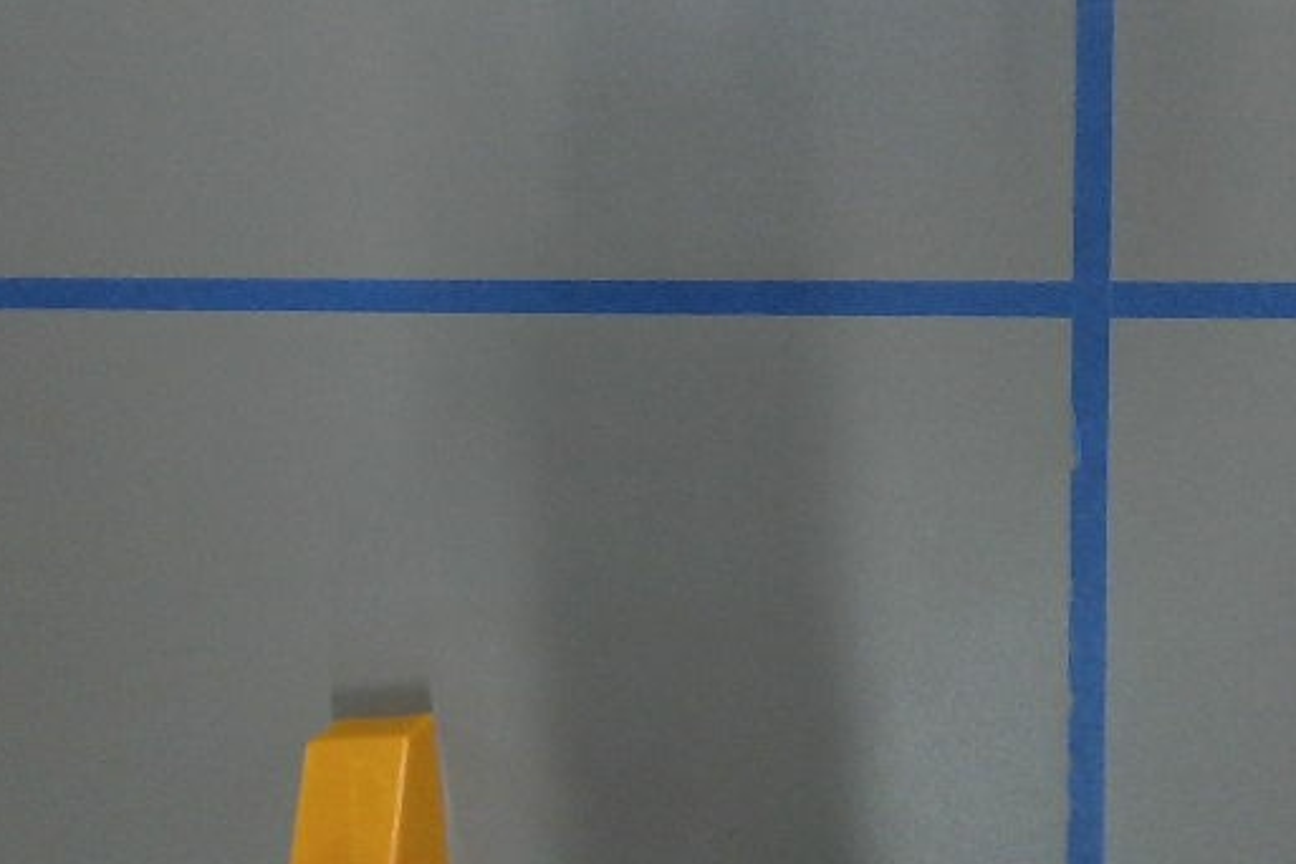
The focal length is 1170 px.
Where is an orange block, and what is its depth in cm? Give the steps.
Location: (372, 822)
Opposite edges: (299, 809), (443, 809)
Size in pixels = 443 - 299 = 144 px
Real size ≈ 4.0 cm
Depth = focal length · real size / size in pixels = 1170 · 4.0 / 144 = 32.5 cm
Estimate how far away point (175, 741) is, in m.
0.359
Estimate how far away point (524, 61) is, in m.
0.343
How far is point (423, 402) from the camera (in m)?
0.348
